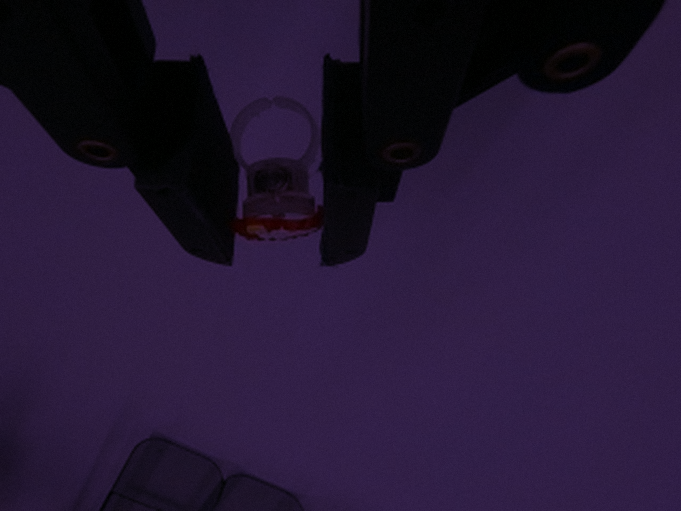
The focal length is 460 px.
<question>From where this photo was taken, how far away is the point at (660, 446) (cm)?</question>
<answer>27.4 centimeters</answer>
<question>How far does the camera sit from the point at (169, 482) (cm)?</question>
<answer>31.4 centimeters</answer>
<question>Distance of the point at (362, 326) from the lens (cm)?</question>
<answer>24.8 centimeters</answer>
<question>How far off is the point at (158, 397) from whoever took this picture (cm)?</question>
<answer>28.0 centimeters</answer>
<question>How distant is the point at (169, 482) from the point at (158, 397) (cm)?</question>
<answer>7.8 centimeters</answer>
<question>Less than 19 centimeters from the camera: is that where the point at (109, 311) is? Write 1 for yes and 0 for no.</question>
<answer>0</answer>
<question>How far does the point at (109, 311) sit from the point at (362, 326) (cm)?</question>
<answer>14.2 centimeters</answer>
